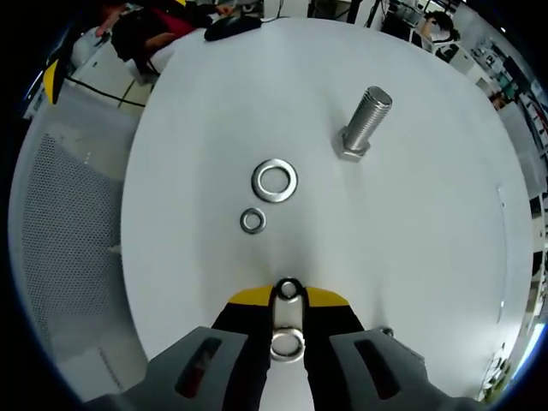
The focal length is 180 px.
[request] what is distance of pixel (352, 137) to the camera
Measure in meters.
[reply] About 0.121 m.
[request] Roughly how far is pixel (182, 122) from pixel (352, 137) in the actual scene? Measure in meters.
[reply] About 0.162 m.
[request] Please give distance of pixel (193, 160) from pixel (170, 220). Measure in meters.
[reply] About 0.055 m.
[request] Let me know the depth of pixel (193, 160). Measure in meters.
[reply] About 0.143 m.
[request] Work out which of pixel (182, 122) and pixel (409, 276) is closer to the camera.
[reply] Pixel (409, 276).
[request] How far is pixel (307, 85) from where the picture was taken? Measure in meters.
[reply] About 0.164 m.
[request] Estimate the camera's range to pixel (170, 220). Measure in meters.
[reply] About 0.131 m.
